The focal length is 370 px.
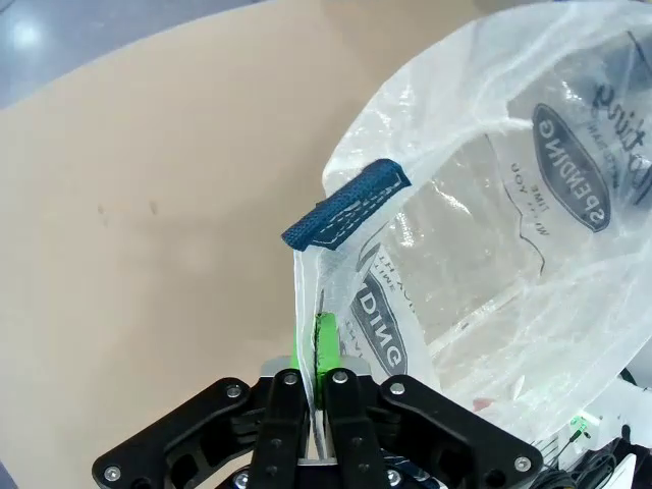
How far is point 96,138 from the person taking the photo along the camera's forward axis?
0.321 metres

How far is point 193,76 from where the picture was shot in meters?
0.339

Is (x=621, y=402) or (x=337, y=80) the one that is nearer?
(x=337, y=80)

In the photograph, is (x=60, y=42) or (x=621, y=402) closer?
(x=60, y=42)

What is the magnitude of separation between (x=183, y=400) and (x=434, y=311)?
28.2 cm

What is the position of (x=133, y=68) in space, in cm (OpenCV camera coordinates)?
(-20.5, -19.4, 32.5)

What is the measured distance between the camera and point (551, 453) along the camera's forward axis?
2.269 ft

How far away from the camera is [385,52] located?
1.238 feet

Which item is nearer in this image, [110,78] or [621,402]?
[110,78]

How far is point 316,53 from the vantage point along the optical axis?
36.3 centimetres

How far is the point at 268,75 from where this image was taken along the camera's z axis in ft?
1.161

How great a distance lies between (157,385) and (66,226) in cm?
19.2

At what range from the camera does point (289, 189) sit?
36.2 centimetres

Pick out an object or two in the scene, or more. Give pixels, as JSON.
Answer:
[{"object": "navy handle", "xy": [346, 204]}]

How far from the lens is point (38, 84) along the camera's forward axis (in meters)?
0.300

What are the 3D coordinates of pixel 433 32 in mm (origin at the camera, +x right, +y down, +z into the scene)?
(133, -269, 388)

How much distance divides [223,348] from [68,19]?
433 mm

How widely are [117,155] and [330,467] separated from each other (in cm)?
36.0
